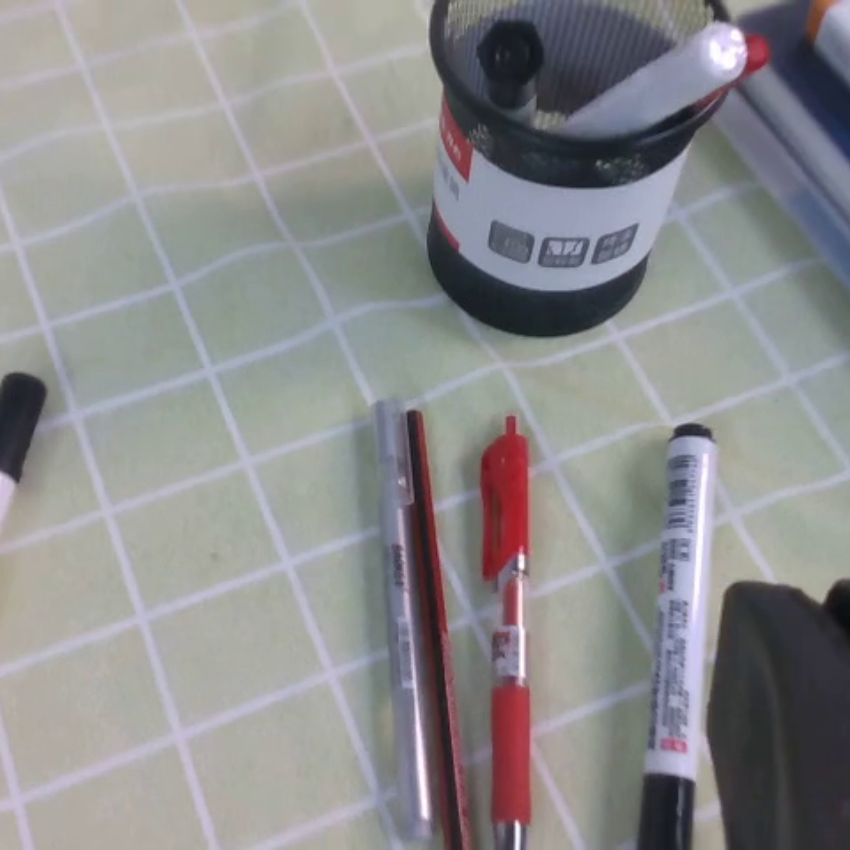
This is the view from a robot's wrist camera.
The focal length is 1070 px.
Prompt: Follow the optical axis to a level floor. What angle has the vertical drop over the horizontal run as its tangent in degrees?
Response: 61

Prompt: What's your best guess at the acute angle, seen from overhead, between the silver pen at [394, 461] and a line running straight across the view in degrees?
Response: 86

